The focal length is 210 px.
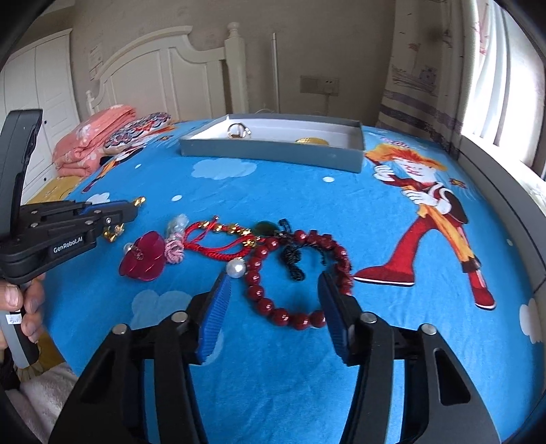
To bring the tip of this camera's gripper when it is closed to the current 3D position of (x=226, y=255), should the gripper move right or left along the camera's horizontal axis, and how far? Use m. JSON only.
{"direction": "left", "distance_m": 0.038}

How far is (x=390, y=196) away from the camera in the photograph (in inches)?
8.38

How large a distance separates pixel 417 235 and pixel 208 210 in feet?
0.689

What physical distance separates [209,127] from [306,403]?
1.459 feet

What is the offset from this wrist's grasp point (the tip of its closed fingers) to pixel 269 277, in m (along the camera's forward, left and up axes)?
(0.018, 0.005, -0.001)

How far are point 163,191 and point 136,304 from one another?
163 millimetres

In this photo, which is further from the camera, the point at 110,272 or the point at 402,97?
the point at 402,97

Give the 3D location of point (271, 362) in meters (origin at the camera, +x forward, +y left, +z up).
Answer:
(0.103, 0.001, -0.079)

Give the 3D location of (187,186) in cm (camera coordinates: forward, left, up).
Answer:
(24.8, 11.0, 5.0)

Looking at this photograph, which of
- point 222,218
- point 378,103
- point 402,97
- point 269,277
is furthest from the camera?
point 378,103

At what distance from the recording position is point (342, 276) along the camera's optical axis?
13.3 cm

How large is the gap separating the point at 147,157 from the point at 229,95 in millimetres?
745

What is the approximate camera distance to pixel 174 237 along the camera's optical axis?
0.162 metres

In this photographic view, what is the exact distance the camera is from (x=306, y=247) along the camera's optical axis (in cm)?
16.6

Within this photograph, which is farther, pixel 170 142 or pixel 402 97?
pixel 402 97

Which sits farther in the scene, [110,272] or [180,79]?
[180,79]

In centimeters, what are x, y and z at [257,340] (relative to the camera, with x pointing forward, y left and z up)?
(11.3, 1.0, -6.9)

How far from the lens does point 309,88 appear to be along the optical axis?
80.6cm

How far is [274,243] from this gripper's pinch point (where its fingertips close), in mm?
40

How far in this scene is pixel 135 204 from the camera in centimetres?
20.7

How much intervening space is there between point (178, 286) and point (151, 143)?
1.437ft

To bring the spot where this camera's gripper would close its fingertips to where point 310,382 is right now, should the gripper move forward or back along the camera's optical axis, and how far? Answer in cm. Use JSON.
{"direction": "back", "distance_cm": 3.7}

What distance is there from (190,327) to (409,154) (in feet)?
1.328

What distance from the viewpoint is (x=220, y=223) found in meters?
0.193

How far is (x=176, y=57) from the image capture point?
76.4cm

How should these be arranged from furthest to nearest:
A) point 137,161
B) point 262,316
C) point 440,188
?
point 137,161 → point 440,188 → point 262,316

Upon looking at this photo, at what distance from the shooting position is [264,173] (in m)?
0.259
